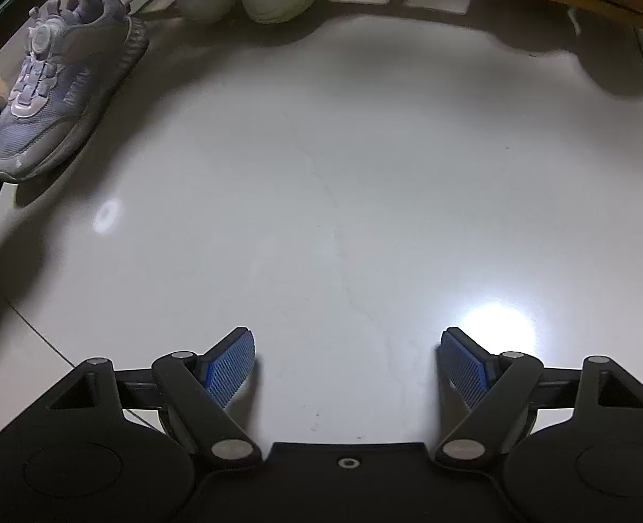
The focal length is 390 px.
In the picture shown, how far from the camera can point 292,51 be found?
0.271 metres

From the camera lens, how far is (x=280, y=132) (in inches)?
9.30

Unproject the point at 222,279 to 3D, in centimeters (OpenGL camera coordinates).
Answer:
(-5.2, -1.0, -20.4)

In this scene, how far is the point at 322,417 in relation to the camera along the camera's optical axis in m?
0.164

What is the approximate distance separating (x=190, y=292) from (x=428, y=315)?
0.124 metres

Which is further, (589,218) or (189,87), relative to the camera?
(189,87)

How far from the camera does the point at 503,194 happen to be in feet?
0.605

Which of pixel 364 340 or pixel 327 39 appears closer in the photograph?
pixel 364 340

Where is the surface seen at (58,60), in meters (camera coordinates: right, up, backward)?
(-0.229, 0.166, -0.249)

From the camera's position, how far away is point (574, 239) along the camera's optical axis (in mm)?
165

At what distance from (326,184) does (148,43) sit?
0.290 metres

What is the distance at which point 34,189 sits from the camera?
295mm

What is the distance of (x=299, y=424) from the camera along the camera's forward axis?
0.543 ft

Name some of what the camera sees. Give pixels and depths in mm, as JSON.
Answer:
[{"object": "lilac sneaker", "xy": [64, 83], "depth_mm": 263}]

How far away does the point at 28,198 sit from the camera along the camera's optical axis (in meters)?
0.292

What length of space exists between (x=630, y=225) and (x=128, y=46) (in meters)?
0.426

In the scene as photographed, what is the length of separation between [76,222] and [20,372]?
0.121 m

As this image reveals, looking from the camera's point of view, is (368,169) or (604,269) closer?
(604,269)
